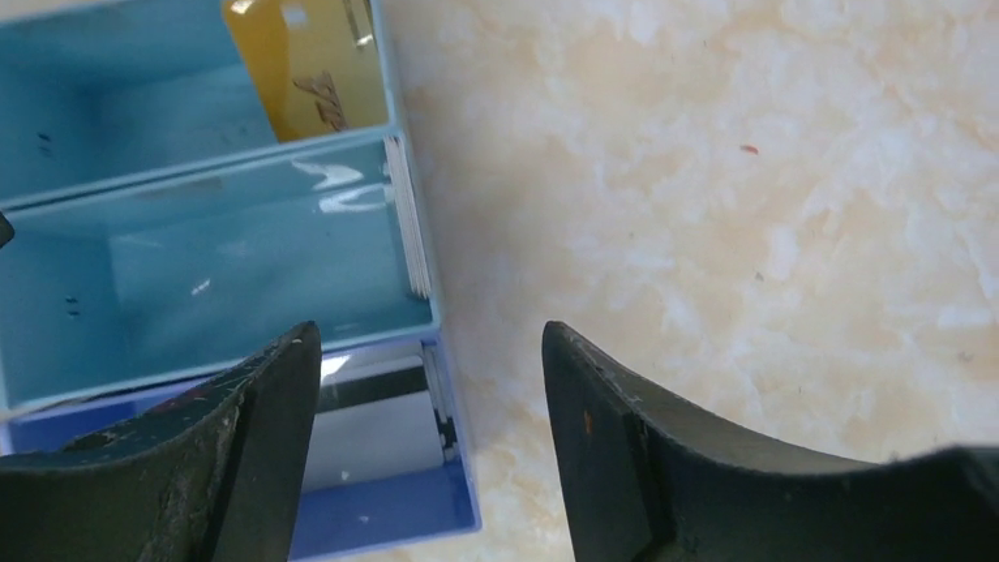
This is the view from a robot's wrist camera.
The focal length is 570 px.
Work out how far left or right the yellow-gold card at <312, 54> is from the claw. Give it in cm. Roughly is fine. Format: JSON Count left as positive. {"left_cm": 5}
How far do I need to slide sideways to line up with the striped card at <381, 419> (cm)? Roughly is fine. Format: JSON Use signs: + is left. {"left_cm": 3}
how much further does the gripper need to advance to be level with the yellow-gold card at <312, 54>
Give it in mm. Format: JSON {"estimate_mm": 130}
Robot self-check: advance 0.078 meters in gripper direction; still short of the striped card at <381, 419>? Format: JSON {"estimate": false}
